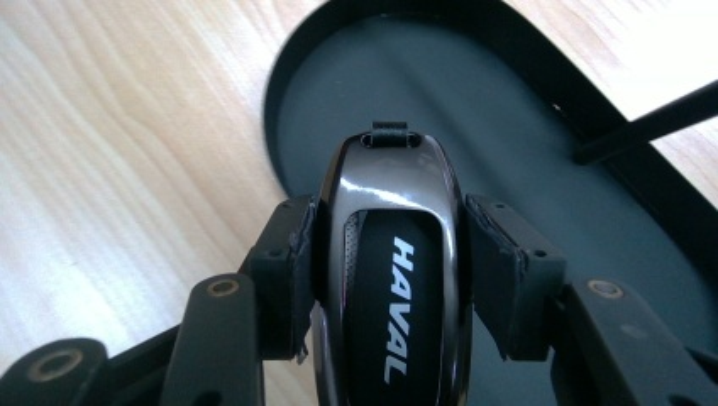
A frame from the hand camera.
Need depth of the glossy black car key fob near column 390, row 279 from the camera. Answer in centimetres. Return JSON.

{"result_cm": 8.6}

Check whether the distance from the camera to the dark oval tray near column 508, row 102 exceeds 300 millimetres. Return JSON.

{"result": false}

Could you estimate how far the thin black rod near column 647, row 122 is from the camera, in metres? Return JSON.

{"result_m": 0.157}

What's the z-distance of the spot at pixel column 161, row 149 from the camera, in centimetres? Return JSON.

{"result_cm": 20.8}

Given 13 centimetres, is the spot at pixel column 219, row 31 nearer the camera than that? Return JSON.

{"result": false}

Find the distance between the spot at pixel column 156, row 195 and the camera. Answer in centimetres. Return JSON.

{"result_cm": 20.4}

